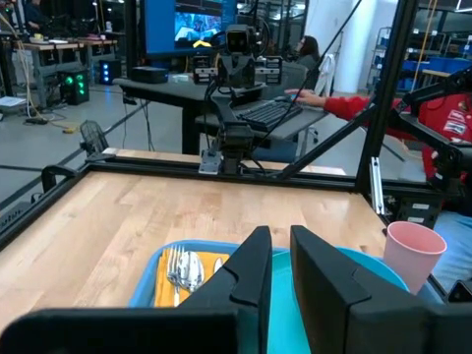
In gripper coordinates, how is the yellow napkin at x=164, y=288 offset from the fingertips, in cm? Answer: Left: 12.8 cm / down: 24.2 cm / forward: 27.3 cm
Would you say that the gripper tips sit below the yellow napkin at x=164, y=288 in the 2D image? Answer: No
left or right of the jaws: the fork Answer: Left
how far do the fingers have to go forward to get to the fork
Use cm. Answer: 34.0 cm
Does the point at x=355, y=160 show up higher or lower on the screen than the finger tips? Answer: Higher
